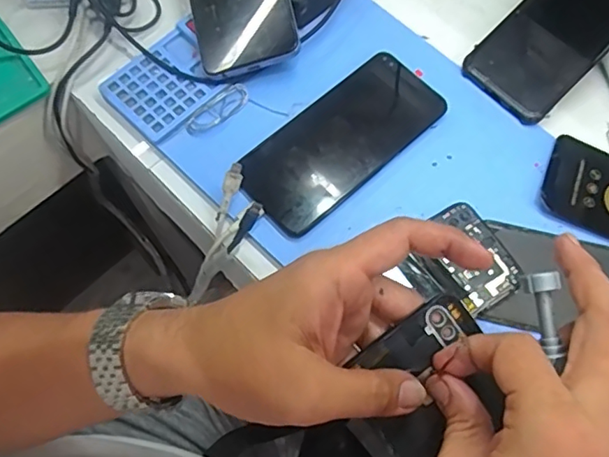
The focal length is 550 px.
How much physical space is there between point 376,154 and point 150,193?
0.240m

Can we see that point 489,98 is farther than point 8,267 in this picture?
No

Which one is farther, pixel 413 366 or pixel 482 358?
pixel 413 366

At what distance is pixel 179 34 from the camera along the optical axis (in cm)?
44.2

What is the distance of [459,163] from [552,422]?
0.793 feet

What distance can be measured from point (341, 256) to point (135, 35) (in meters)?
0.301

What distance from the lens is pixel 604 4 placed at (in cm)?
42.0

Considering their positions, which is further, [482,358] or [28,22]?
[28,22]

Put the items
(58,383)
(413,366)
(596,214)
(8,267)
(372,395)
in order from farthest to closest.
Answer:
(8,267), (596,214), (58,383), (413,366), (372,395)

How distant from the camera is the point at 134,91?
42.2cm

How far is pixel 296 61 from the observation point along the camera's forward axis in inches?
17.12

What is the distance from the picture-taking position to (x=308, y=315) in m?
0.246

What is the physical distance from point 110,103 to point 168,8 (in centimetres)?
10.2

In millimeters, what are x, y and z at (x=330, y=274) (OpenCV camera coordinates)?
(12, 22, 254)

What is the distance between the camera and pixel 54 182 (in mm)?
519

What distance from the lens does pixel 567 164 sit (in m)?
0.403

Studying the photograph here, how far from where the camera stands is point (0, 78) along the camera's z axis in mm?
441

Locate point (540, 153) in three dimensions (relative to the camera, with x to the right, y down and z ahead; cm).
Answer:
(18.0, -5.7, 41.0)

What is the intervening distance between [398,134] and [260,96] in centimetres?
11.1

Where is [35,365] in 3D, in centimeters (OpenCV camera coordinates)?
(-14.7, 7.5, 30.4)

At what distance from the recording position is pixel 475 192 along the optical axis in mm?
400

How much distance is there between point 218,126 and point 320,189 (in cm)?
9.5

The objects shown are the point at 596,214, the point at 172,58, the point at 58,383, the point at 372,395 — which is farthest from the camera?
the point at 172,58
